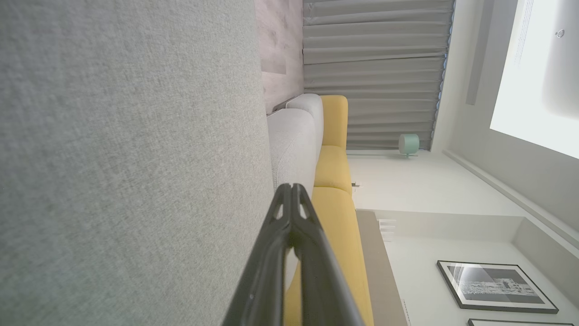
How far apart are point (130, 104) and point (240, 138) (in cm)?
13.7

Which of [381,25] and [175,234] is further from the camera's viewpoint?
[381,25]

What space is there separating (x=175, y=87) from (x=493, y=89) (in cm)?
353.5

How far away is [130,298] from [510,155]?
326.2cm

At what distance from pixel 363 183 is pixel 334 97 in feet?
3.67

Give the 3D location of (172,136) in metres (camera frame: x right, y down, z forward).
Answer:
(-0.078, -0.024, 0.147)

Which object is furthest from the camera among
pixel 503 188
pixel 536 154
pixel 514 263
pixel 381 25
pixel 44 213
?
pixel 381 25

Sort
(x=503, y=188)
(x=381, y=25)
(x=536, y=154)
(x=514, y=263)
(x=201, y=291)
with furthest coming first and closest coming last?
(x=381, y=25) → (x=503, y=188) → (x=536, y=154) → (x=514, y=263) → (x=201, y=291)

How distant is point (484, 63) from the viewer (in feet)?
8.66

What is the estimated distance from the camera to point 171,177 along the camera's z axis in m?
0.15

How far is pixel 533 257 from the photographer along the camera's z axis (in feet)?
5.44

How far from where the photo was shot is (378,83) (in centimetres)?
330.9

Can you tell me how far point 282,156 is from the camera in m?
0.70

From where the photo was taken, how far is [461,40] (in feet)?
9.35

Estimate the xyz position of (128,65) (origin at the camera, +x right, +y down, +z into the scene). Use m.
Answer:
(-0.085, -0.057, 0.114)

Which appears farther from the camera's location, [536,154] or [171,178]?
[536,154]

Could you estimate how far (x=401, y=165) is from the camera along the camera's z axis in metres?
3.03

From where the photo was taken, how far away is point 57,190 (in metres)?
0.09

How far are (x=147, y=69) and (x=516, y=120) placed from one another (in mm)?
3234

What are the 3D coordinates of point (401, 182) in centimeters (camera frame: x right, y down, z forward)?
(129.0, 10.7, 253.0)

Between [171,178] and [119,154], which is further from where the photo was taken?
[171,178]

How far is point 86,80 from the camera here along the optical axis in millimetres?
95

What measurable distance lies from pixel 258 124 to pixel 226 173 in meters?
0.13
